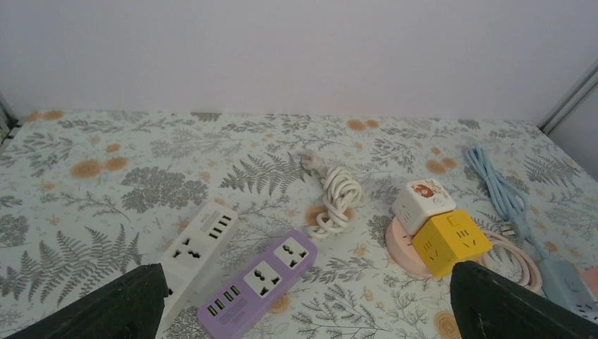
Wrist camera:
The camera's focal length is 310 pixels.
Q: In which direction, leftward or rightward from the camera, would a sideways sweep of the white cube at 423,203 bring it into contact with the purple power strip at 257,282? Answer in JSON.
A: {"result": "leftward"}
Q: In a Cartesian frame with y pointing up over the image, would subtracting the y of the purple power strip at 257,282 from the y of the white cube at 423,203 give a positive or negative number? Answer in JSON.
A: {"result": "positive"}
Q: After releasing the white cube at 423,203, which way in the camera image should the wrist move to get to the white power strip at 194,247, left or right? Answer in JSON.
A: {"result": "left"}
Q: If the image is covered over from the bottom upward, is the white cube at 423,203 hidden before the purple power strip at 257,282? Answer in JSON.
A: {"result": "no"}
